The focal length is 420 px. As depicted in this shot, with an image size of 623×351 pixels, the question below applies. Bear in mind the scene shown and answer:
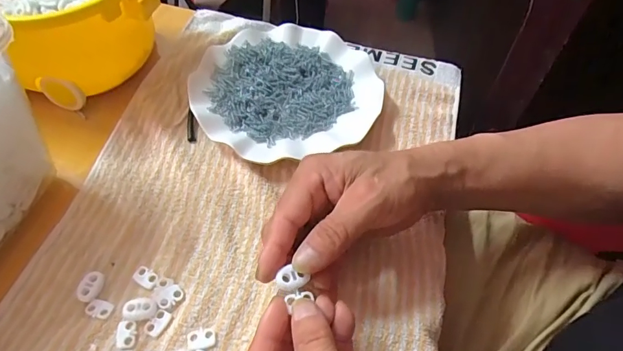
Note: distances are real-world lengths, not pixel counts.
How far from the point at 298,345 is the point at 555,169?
0.764ft

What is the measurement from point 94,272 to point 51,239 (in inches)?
1.97

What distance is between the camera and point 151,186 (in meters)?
0.360

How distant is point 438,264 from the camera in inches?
13.15

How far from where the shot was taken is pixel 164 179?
36.6 cm

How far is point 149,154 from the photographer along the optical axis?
1.251 feet

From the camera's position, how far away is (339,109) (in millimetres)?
412

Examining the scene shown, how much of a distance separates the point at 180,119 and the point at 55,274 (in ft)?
0.555

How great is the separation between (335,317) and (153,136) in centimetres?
24.1

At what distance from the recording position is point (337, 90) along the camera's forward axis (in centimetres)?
42.4

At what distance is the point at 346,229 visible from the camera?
0.851 feet

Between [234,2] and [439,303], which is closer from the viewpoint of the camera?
[439,303]

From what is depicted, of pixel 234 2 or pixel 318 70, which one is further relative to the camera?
pixel 234 2

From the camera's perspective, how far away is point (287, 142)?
387mm

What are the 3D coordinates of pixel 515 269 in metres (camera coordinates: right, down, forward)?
(0.186, 0.085, 0.384)

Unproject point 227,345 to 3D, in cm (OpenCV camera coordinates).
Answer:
(-5.7, 11.6, 28.8)

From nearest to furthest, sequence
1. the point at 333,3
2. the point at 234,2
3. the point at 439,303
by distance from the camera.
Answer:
the point at 439,303 → the point at 234,2 → the point at 333,3

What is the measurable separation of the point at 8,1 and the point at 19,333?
0.341 meters

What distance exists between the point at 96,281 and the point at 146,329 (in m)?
0.054

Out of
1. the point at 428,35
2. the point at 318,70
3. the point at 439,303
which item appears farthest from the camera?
the point at 428,35

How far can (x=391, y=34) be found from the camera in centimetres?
163.8

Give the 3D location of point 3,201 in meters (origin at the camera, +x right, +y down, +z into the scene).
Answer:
(-0.219, 0.018, 0.300)

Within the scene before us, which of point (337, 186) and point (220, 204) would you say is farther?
point (220, 204)
